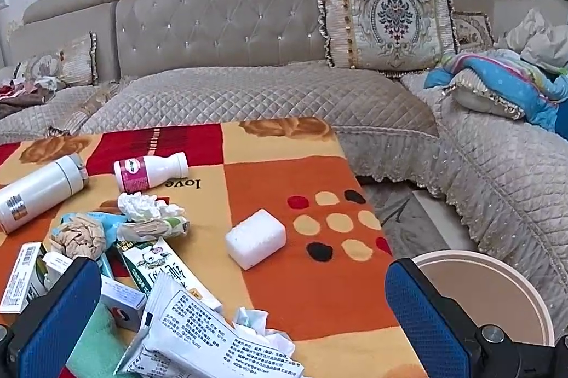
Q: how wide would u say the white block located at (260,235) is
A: About 62mm
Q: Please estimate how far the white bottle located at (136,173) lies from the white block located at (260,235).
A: About 221mm
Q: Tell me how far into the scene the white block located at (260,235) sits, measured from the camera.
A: About 341mm
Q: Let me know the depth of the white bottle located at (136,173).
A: About 470mm
